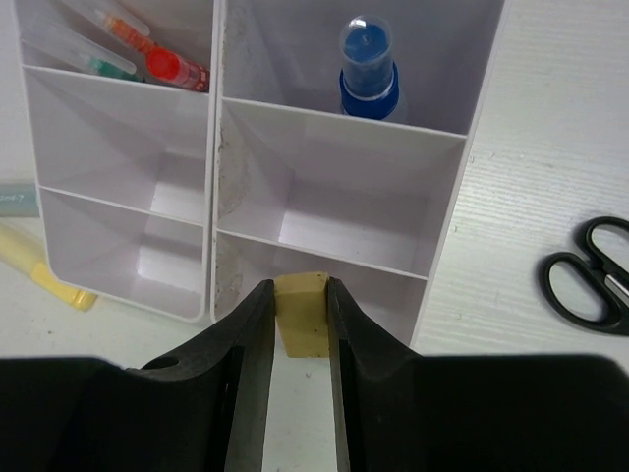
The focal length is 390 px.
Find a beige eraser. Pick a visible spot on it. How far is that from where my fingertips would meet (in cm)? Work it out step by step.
Where the fingertips would meet: at (302, 289), depth ≈ 14.9 cm
Beige eraser: at (301, 313), depth ≈ 14.5 cm
Ahead = object depth - fingertip depth = 14.5 - 14.9 = -0.4 cm
Right of the fingertips ≈ 0.0 cm
Down from the fingertips ≈ 0.8 cm
Distance = sqrt(ahead^2 + right^2 + down^2) = sqrt((-0.4)^2 + 0.0^2 + 0.8^2) = 0.9 cm
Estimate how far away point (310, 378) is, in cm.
24.6
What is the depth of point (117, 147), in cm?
23.1
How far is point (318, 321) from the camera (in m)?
0.146
